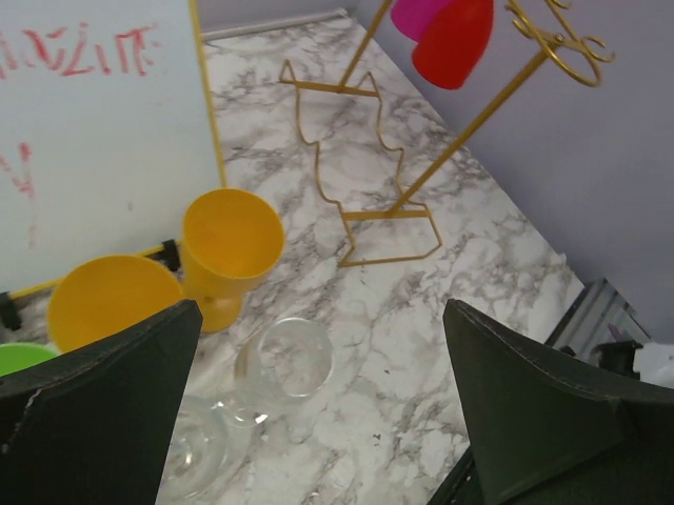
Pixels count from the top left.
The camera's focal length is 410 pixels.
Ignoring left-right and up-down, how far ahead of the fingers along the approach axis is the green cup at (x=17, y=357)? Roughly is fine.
34 millimetres.
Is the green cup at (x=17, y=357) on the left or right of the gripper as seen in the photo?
Left.
